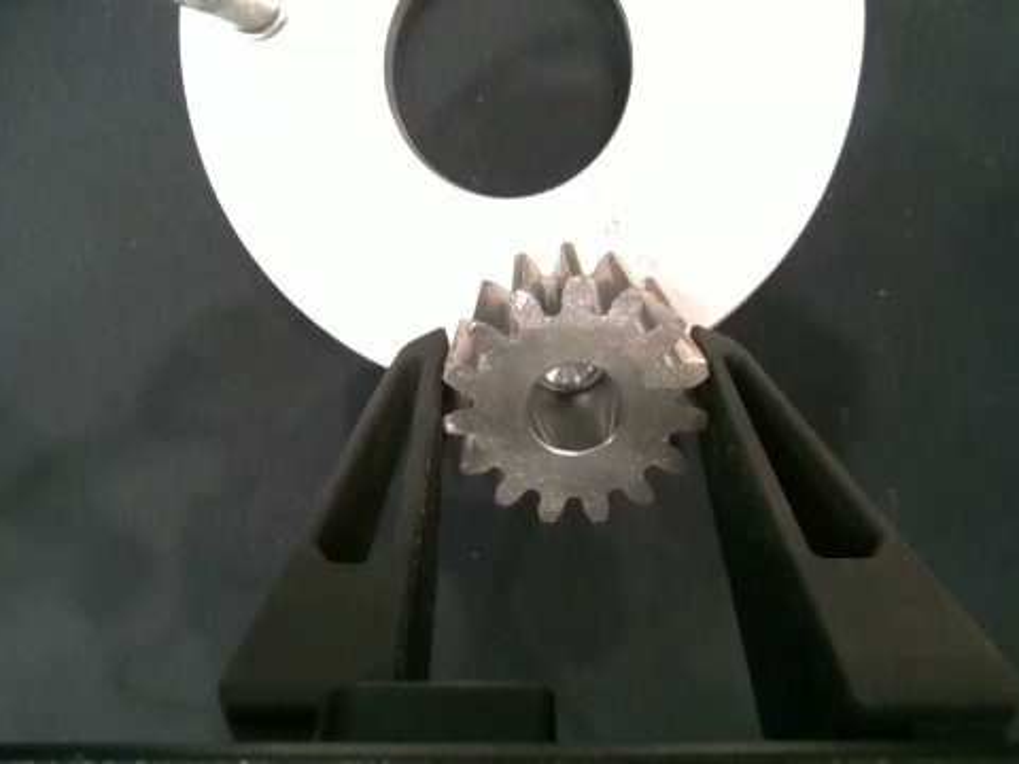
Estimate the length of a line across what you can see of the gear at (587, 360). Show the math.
Actual span ≈ 3.8 cm
Edge pixels: (526, 490), (629, 274)
Apparent span = sqrt((629 - 526)^2 + (490 - 274)^2) = 239 px
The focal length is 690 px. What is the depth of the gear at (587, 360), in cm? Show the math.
Distance from the camera = focal length * actual span / apparent span = 690 * 3.8 / 239 = 11.0 cm
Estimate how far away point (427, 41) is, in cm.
14.4
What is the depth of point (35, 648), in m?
0.208
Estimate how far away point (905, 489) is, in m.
0.163
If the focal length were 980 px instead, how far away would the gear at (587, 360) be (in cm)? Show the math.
Distance from the camera = focal length * actual span / apparent span = 980 * 3.8 / 239 = 15.6 cm
